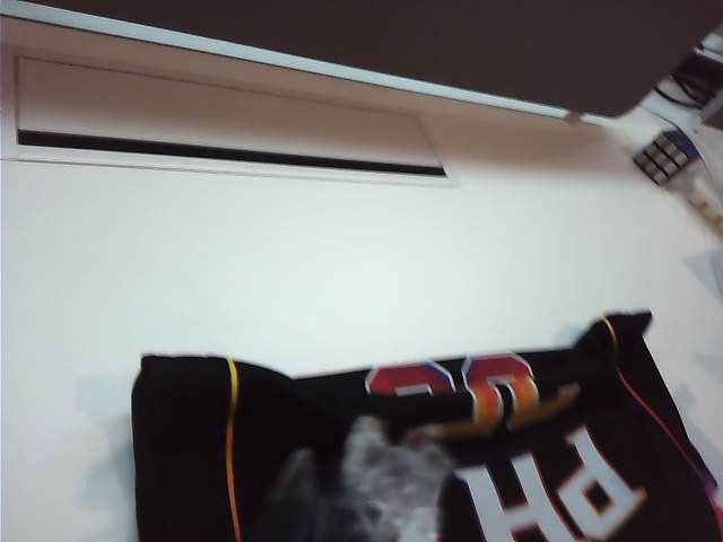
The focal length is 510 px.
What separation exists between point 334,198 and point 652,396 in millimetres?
327

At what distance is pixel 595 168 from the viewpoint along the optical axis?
0.718 metres

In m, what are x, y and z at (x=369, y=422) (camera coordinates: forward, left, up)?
(0.298, 0.001, -0.087)

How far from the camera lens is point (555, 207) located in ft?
1.986

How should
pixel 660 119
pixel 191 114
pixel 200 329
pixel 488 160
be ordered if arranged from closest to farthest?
pixel 200 329
pixel 191 114
pixel 488 160
pixel 660 119

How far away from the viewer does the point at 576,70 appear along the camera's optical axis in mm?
656

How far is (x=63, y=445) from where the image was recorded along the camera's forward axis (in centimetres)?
25.4

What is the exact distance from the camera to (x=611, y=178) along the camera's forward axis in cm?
72.0

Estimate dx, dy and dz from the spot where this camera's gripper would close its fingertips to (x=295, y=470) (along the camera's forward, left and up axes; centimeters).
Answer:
(19.1, 3.3, -7.2)

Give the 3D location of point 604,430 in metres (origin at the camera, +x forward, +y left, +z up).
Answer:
(0.411, -0.187, -0.127)

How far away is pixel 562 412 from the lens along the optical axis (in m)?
0.397

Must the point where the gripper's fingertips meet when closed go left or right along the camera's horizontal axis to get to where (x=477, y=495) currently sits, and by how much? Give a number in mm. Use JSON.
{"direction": "right", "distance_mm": 77}

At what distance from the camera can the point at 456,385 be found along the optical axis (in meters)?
0.364

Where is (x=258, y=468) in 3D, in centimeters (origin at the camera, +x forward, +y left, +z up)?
(27.9, 6.1, -10.6)

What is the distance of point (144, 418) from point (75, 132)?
0.224m

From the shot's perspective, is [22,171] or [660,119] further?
[660,119]

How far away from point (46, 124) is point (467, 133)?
1.416 feet

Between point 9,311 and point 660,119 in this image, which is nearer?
point 9,311

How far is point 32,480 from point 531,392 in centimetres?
29.1

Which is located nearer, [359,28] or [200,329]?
[200,329]

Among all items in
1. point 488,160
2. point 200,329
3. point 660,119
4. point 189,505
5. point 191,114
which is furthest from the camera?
point 660,119

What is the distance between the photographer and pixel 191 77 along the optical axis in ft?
1.490

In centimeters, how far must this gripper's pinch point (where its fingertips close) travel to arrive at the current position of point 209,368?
18.3

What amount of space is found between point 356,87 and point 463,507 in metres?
0.432

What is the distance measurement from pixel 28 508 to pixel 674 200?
2.774ft

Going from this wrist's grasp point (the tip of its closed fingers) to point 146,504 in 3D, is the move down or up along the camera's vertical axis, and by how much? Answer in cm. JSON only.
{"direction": "down", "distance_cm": 7.3}

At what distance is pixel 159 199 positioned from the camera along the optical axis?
364 mm
